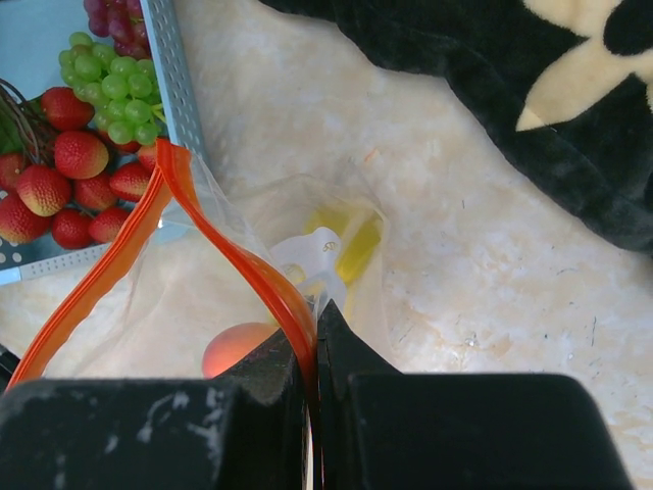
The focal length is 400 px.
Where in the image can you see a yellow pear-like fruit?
[355, 245]

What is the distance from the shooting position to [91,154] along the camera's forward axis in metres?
0.319

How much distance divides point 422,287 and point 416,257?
2.6 cm

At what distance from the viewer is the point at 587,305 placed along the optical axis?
0.336m

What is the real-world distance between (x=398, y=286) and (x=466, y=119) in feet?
0.516

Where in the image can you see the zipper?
(100,271)

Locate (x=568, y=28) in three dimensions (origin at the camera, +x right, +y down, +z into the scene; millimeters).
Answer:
(134, -122, 218)

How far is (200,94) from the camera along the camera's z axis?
375 mm

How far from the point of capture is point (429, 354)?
0.349m

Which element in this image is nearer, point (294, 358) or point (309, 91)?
point (294, 358)

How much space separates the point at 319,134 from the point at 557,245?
0.748ft

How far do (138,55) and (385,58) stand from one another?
0.210m

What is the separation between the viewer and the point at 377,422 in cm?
3.2

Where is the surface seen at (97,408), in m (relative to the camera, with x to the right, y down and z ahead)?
(-0.019, 0.013, 0.032)

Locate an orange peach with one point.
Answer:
(235, 349)

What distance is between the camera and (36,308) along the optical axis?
0.389 metres

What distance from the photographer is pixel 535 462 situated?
0.099 ft

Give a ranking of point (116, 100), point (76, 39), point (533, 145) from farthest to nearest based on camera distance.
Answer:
point (76, 39)
point (116, 100)
point (533, 145)

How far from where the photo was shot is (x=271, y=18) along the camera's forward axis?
1.208 ft

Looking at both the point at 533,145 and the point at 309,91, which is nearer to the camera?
the point at 533,145

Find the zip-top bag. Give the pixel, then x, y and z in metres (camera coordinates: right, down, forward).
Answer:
(184,316), at (-0.133, 0.064, 0.373)
